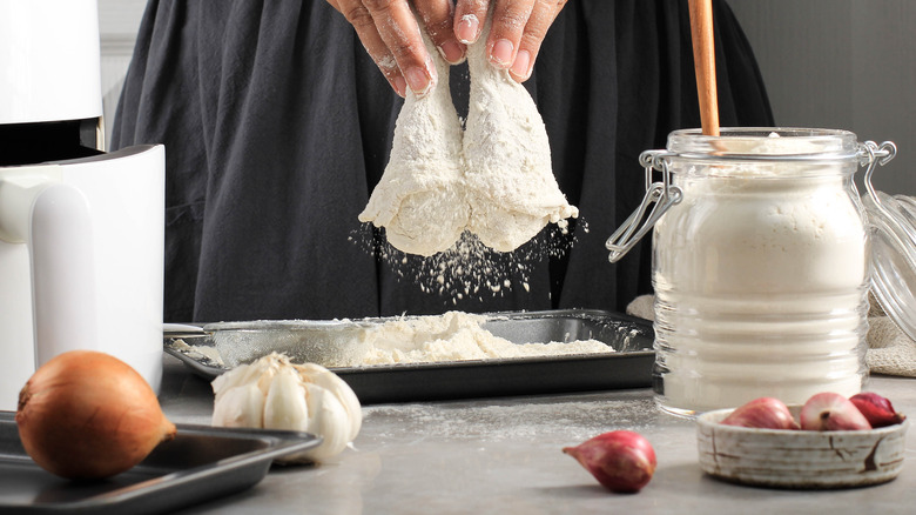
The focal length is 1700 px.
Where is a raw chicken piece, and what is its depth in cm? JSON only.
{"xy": [506, 159], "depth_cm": 105.2}
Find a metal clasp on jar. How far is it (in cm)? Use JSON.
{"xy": [652, 196], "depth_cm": 92.9}
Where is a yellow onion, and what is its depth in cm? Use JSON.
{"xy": [89, 416], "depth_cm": 74.5}
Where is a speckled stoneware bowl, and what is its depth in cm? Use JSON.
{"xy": [800, 455], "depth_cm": 77.9}
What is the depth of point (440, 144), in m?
1.055
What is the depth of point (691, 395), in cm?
92.6
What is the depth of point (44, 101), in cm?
92.2
